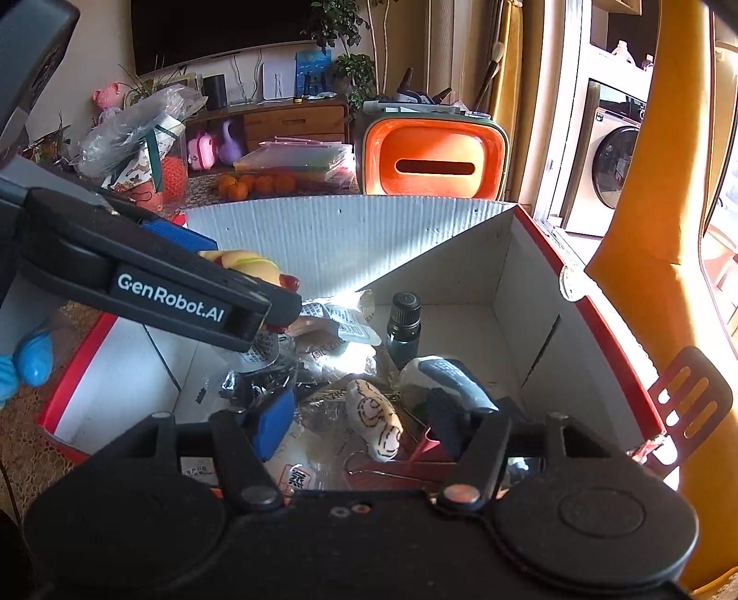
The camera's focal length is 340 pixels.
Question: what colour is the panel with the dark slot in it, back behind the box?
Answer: The slotted panel is bright orange.

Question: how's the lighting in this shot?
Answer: bright sunlight with hard shadows

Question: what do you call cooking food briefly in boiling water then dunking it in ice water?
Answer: blanching

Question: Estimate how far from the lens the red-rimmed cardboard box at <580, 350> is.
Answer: The red-rimmed cardboard box at <580, 350> sits about 16.6 cm away.

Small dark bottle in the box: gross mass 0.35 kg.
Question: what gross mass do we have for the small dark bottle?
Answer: The small dark bottle's gross mass is 0.35 kg.

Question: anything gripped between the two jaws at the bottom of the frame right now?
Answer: No, those jaws look open over the clutter, with nothing clearly gripped.

